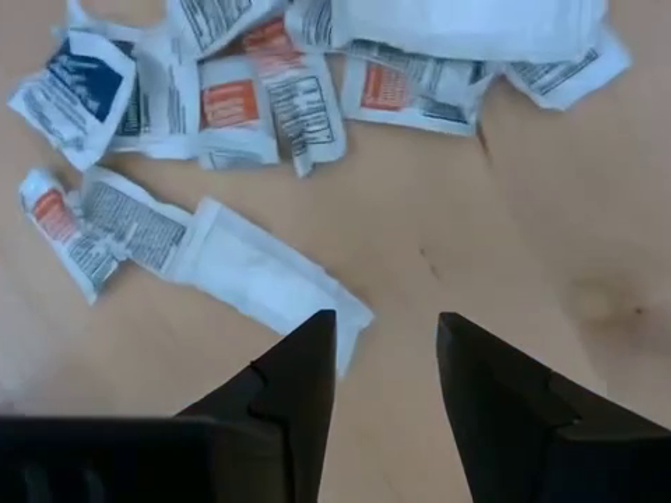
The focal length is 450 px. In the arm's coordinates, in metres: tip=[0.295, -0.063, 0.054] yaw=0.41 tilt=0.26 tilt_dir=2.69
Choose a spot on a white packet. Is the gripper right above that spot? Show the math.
White packet: pixel (69, 99)
Where the gripper would land: (398, 283)
Error right in the image ≈ -0.123 m
Error up in the image ≈ 0.069 m
Image right, in the arm's axes = (cos(yaw), sin(yaw)) = (cos(0.41), sin(0.41)) = (0.917, 0.399)
Image up, in the arm's axes = (-sin(yaw), cos(yaw)) = (-0.399, 0.917)
Move = error right × image right + error up × image up = -0.123 × (0.917, 0.399) + 0.069 × (-0.399, 0.917) = (-0.140, 0.014) m
New position = tip + move = (0.295, -0.063) + (-0.140, 0.014) = (0.155, -0.049) m
Distance to move = √((-0.140)² + 0.014²) = 0.141 m
Lined up (within 0.02 m)? 0.141 ≥ 0.02, so no
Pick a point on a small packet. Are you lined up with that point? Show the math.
Small packet: pixel (84, 256)
Where the gripper would land: (398, 283)
Error right in the image ≈ -0.126 m
Error up in the image ≈ 0.008 m
Image right, in the arm's axes = (cos(yaw), sin(yaw)) = (cos(0.41), sin(0.41)) = (0.917, 0.399)
Image up, in the arm's axes = (-sin(yaw), cos(yaw)) = (-0.399, 0.917)
Move = error right × image right + error up × image up = -0.126 × (0.917, 0.399) + 0.008 × (-0.399, 0.917) = (-0.119, -0.043) m
New position = tip + move = (0.295, -0.063) + (-0.119, -0.043) = (0.176, -0.106) m
Distance to move = √((-0.119)² + (-0.043)²) = 0.127 m
Lined up (within 0.02 m)? 0.127 ≥ 0.02, so no
